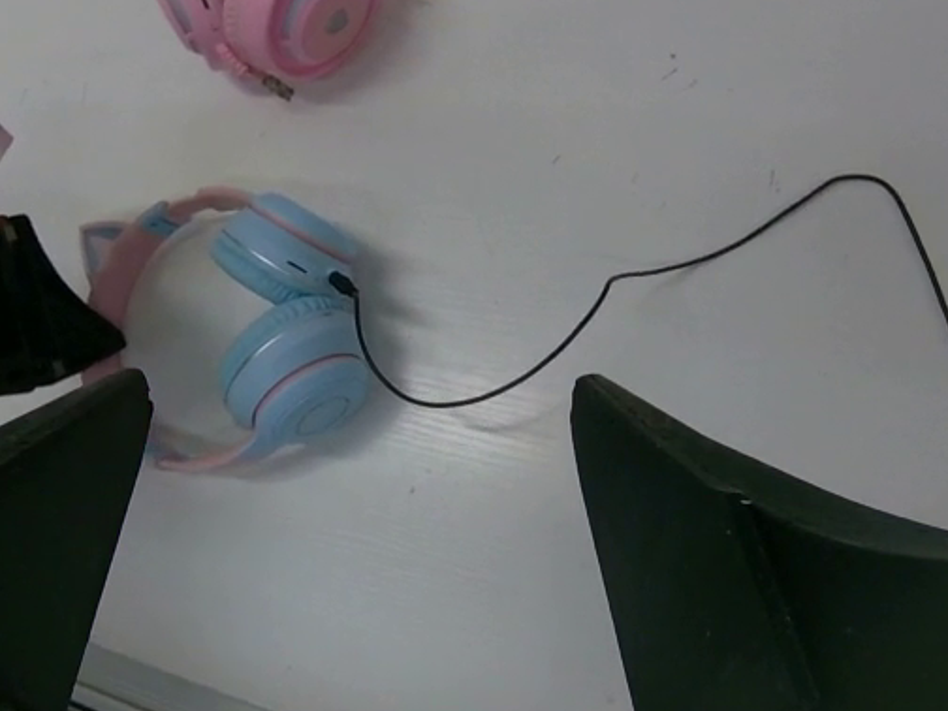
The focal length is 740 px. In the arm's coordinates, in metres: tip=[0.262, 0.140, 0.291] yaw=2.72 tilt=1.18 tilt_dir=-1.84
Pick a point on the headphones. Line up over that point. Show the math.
Headphones: at (275, 15)
Where the gripper would land: (557, 465)
Gap right in the image: about -0.134 m
Gap up in the image: about 0.252 m
Image right, in the arm's axes = (cos(yaw), sin(yaw)) = (cos(2.72), sin(2.72)) = (-0.912, 0.409)
Image up, in the arm's axes = (-sin(yaw), cos(yaw)) = (-0.409, -0.912)
Move = gap right * image right + gap up * image up = -0.134 * (-0.912, 0.409) + 0.252 * (-0.409, -0.912) = (0.019, -0.285) m
Target = tip + move = (0.262, 0.140) + (0.019, -0.285) = (0.281, -0.145) m
Length of the move = sqrt(0.019^2 + (-0.285)^2) = 0.286 m
Lined up before moving (within 0.02 m)? 0.286 >= 0.02, so no
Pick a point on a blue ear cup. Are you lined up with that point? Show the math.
Blue ear cup: at (283, 266)
Where the gripper would land: (557, 465)
Gap right in the image: about -0.128 m
Gap up in the image: about 0.103 m
Image right, in the arm's axes = (cos(yaw), sin(yaw)) = (cos(2.72), sin(2.72)) = (-0.912, 0.409)
Image up, in the arm's axes = (-sin(yaw), cos(yaw)) = (-0.409, -0.912)
Move = gap right * image right + gap up * image up = -0.128 * (-0.912, 0.409) + 0.103 * (-0.409, -0.912) = (0.075, -0.146) m
Target = tip + move = (0.262, 0.140) + (0.075, -0.146) = (0.337, -0.006) m
Length of the move = sqrt(0.075^2 + (-0.146)^2) = 0.164 m
Lined up (within 0.02 m)? 0.164 >= 0.02, so no
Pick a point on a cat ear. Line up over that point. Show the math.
Cat ear: at (98, 234)
Where the gripper would land: (557, 465)
Gap right in the image: about -0.304 m
Gap up in the image: about 0.161 m
Image right, in the arm's axes = (cos(yaw), sin(yaw)) = (cos(2.72), sin(2.72)) = (-0.912, 0.409)
Image up, in the arm's axes = (-sin(yaw), cos(yaw)) = (-0.409, -0.912)
Move = gap right * image right + gap up * image up = -0.304 * (-0.912, 0.409) + 0.161 * (-0.409, -0.912) = (0.211, -0.271) m
Target = tip + move = (0.262, 0.140) + (0.211, -0.271) = (0.473, -0.131) m
Length of the move = sqrt(0.211^2 + (-0.271)^2) = 0.343 m
Lined up before moving (within 0.02 m)? 0.343 >= 0.02, so no
